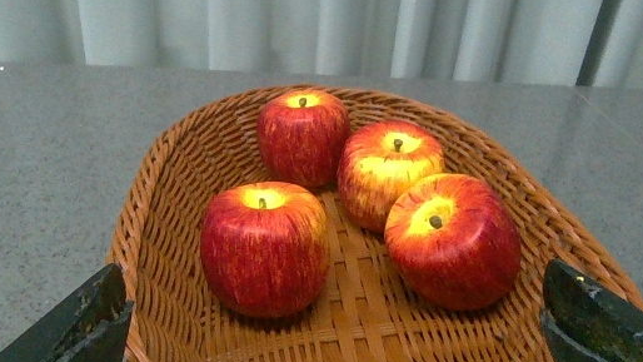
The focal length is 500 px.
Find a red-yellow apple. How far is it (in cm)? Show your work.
Pixel: (387, 155)
Opposite edges: (344, 206), (421, 128)
Span in the image = √((421 − 344)² + (206 − 128)²) = 110 px
Real span ≈ 7.3 cm
Depth = focal length × real span / span in the image = 500 × 7.3 / 110 = 33.2 cm
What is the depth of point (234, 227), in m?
0.240
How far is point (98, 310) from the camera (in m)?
0.083
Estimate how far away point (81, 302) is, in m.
0.082
